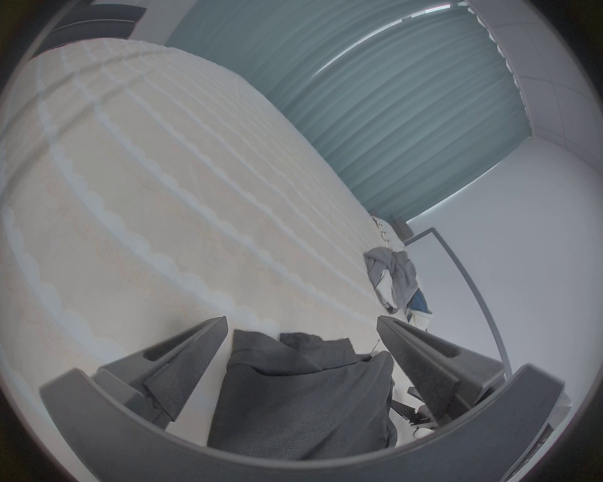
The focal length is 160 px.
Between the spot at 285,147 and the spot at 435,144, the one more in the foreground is the spot at 285,147.
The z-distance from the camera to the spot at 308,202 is 16 inches.
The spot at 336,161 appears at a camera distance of 54 inches.
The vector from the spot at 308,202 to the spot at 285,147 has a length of 10 inches.
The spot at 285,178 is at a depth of 14 inches.
